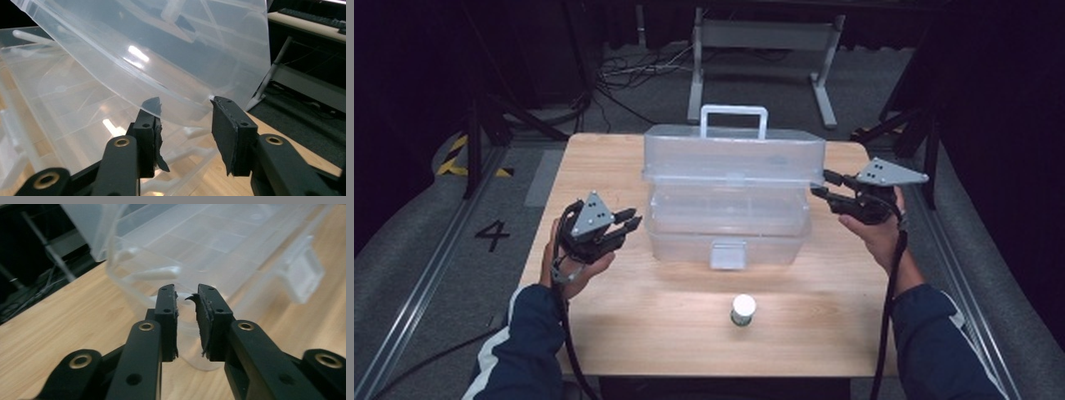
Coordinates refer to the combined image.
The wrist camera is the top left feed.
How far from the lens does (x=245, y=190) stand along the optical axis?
27.3cm

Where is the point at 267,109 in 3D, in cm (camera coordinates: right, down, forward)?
(83.6, 9.7, 161.0)

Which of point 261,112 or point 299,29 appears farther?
point 261,112

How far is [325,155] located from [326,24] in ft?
2.873

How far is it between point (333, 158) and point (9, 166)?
1.709 metres

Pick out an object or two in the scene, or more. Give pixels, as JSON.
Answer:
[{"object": "translucent hinged lid", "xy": [162, 48]}]

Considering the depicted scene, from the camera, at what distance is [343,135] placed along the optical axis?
57.70 inches

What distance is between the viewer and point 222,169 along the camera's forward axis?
0.972 ft

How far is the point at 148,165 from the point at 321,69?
6.186 ft

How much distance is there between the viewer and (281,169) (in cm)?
5.6

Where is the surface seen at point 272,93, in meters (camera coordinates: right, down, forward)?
(1.010, -0.042, 1.830)

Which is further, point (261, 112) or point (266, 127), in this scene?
point (261, 112)

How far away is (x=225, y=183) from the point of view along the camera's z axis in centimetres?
27.6

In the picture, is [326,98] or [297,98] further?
[297,98]

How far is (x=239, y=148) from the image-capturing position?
7.5 centimetres

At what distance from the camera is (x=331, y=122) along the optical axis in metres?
1.586

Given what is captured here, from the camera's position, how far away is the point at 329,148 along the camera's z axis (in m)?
1.324

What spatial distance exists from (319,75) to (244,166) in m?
1.876
